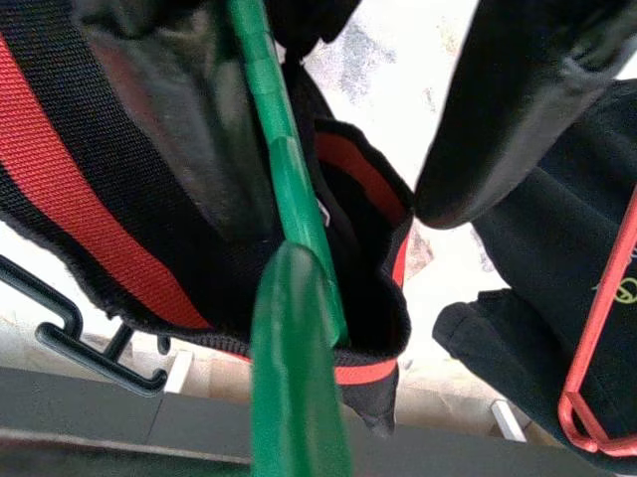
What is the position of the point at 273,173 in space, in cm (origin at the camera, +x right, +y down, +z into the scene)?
(-0.9, -1.3, 7.6)

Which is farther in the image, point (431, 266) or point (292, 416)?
point (431, 266)

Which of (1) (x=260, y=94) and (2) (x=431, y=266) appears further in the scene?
(2) (x=431, y=266)

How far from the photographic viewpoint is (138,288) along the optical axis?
9.6 centimetres

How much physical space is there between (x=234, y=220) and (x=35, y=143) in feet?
0.167

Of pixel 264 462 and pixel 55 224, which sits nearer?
pixel 264 462

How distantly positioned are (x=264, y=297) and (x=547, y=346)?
1.169 ft

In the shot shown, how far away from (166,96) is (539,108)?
2.23 inches

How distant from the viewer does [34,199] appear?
0.298 ft

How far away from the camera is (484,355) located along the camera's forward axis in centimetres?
36.2

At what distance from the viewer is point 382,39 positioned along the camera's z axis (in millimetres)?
750

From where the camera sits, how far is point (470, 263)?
989 millimetres

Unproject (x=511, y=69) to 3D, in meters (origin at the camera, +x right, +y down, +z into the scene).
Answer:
(0.029, -0.027, 0.060)

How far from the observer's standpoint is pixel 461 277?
1010 mm

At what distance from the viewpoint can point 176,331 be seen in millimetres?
92

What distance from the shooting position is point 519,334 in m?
0.352

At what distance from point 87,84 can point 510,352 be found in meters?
0.362
